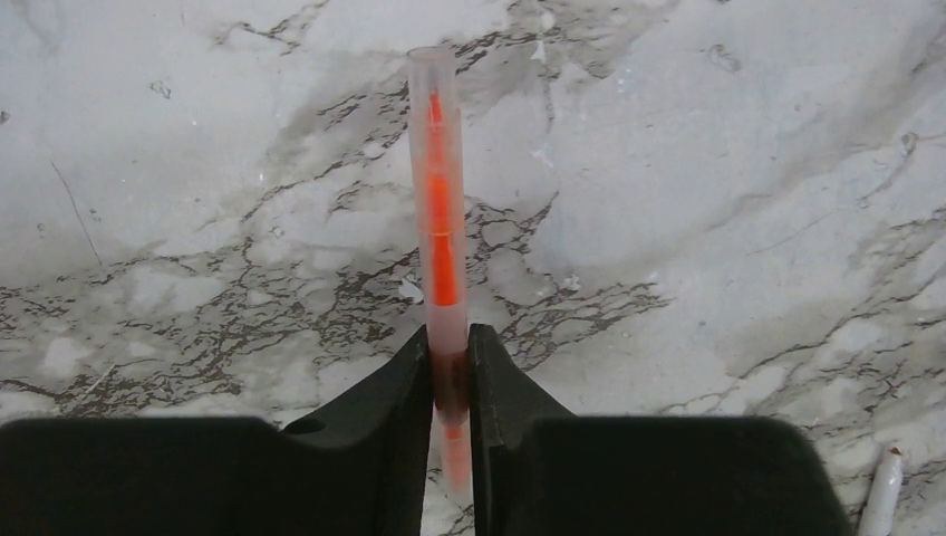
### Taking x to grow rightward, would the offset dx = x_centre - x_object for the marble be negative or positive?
negative

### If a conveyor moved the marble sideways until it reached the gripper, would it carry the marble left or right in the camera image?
left

